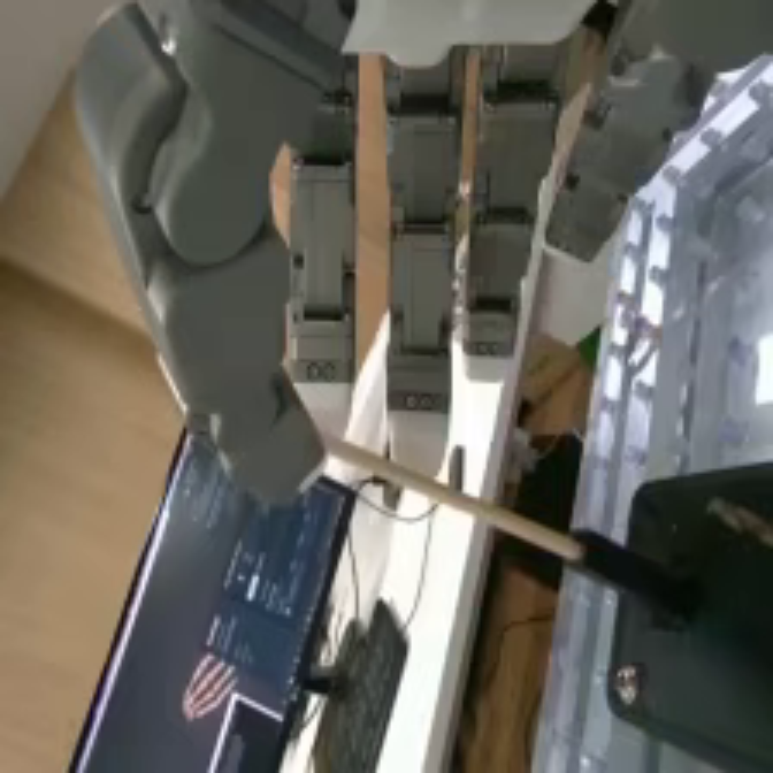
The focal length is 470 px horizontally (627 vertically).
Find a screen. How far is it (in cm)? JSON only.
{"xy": [198, 605], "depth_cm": 81.9}
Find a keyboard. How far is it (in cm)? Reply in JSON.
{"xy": [364, 691], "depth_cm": 69.2}
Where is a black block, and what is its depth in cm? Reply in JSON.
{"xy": [716, 640], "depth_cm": 14.8}
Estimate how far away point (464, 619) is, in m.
0.513
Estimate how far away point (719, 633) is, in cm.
14.8
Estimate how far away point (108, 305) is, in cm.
239.6
